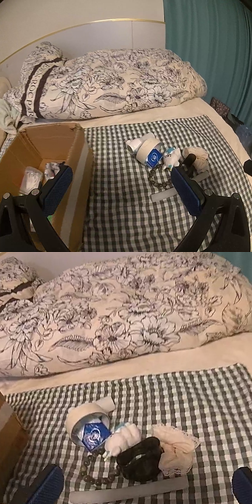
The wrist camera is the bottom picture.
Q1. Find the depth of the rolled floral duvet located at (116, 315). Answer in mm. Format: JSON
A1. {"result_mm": 561}

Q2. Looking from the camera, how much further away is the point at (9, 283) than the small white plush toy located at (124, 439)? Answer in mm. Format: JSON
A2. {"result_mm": 453}

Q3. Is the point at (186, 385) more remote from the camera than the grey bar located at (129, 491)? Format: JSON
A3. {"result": true}

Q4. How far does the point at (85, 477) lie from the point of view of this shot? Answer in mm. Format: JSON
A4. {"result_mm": 313}

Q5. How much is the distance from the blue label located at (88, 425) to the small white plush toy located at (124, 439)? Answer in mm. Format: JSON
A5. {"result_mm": 81}

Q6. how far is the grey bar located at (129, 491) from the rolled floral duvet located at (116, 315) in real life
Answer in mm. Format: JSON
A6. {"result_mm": 453}

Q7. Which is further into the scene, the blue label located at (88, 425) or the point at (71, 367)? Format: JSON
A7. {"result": "point at (71, 367)"}

